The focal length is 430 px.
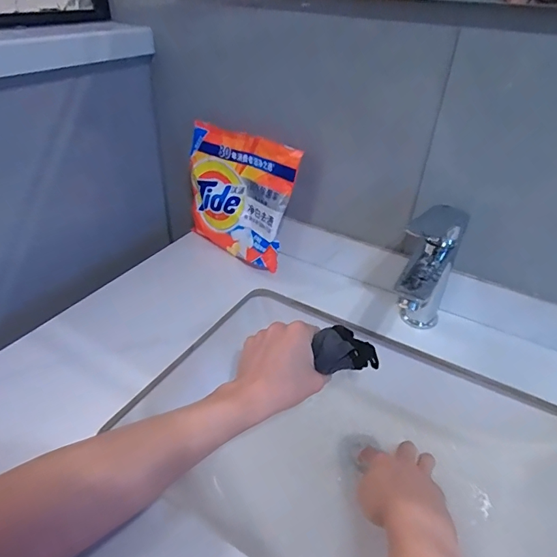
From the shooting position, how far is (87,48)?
545 millimetres

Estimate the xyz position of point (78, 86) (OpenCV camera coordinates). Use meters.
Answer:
(-0.264, -0.253, 0.563)

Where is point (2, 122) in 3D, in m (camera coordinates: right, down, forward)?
(-0.326, -0.185, 0.505)

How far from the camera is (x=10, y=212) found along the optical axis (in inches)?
22.50

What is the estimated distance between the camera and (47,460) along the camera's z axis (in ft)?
1.091

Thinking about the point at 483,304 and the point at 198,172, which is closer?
the point at 483,304

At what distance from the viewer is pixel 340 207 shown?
76.8cm

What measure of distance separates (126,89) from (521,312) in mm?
621

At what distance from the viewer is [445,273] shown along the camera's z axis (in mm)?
535

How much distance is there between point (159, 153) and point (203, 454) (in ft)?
1.616

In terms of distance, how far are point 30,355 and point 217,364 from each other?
0.229 metres

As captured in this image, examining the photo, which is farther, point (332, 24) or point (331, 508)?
point (332, 24)

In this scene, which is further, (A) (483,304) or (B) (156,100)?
(B) (156,100)

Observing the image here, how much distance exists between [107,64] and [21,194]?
0.691 feet

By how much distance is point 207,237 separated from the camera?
71.4cm

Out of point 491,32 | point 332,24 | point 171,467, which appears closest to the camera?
point 171,467

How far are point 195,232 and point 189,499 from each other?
419mm

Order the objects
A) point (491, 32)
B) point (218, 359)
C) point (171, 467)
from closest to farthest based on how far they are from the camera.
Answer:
point (171, 467), point (491, 32), point (218, 359)

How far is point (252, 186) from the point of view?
2.023 ft

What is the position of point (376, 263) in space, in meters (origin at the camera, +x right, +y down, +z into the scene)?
(0.138, -0.022, 0.602)

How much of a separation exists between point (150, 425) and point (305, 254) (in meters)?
0.369

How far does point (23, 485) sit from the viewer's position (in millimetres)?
311

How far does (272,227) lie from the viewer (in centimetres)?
60.1
